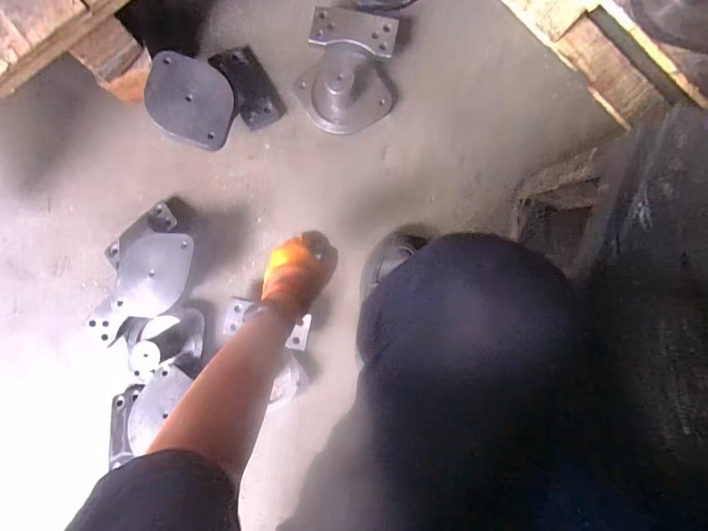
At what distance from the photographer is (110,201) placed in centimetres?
65.7

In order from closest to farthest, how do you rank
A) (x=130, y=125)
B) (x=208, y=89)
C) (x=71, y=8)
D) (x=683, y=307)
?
(x=683, y=307)
(x=71, y=8)
(x=208, y=89)
(x=130, y=125)

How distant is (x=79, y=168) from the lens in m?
0.664

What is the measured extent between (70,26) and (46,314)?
51.5 centimetres

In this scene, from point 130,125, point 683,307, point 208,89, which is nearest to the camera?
point 683,307

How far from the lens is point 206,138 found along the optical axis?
572 millimetres

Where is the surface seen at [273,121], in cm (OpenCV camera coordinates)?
(-14.6, -26.1, 65.0)

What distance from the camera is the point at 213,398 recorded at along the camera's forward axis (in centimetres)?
33.3

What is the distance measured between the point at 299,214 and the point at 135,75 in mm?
352

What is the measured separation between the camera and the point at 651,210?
345 mm

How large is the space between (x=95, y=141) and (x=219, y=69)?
0.926 ft

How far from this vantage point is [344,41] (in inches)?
24.24

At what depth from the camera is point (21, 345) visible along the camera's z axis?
0.692 metres

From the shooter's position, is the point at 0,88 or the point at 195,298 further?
the point at 195,298

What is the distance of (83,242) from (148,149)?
21.3cm

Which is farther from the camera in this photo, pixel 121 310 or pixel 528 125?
pixel 528 125

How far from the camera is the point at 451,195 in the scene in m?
0.654

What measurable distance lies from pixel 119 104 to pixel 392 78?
0.494 meters

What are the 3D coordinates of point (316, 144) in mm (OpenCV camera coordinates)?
(-69, -221, 656)

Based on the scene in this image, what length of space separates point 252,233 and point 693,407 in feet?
2.045

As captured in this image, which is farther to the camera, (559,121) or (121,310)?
(559,121)

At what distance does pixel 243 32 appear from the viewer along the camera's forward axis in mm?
660

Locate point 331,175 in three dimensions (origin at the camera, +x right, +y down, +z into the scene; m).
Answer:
(-0.043, -0.166, 0.664)
